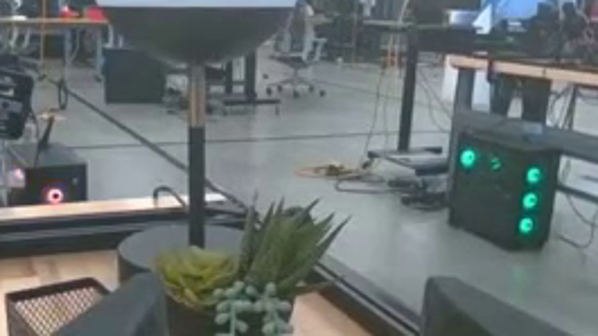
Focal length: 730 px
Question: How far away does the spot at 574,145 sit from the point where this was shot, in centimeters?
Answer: Around 340.0 cm

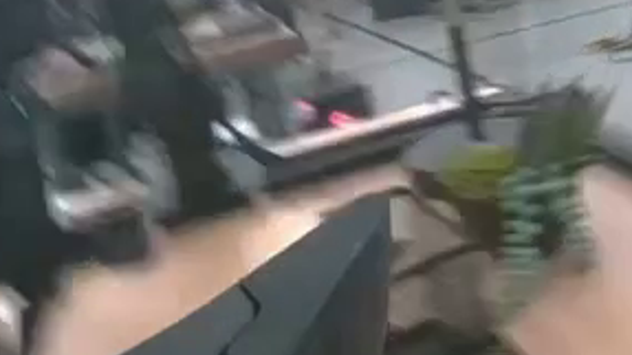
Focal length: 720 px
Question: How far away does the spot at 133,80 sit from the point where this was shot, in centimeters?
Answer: Around 71.6 cm

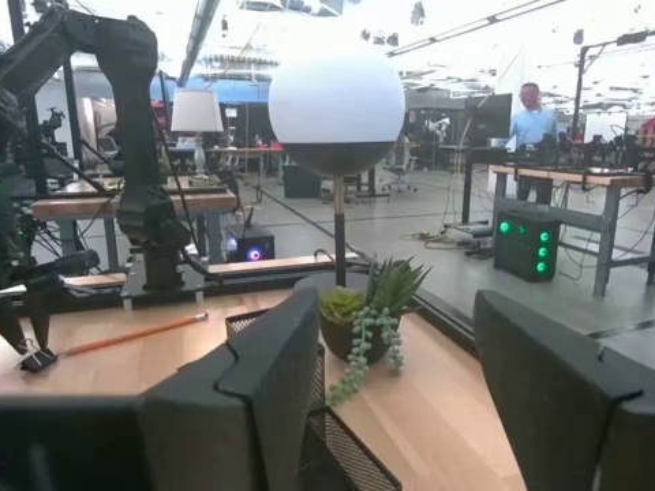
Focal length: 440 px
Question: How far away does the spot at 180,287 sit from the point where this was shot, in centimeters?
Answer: Around 73.7 cm

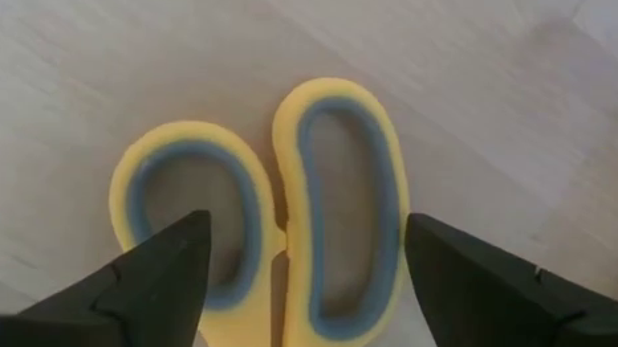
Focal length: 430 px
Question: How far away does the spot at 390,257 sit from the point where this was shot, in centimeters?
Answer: Around 11.2 cm

